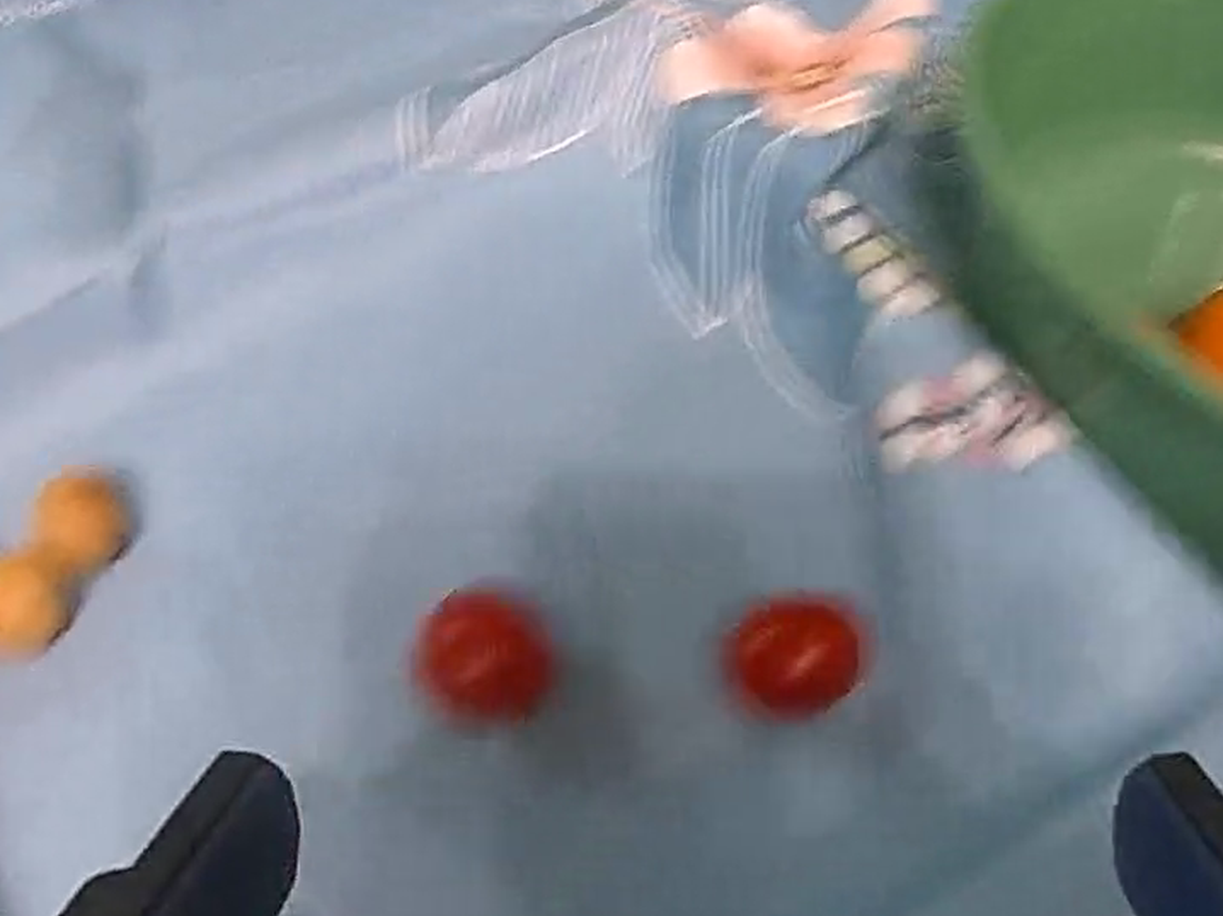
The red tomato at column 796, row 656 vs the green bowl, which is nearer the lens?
the red tomato
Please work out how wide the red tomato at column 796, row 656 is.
2.9 cm
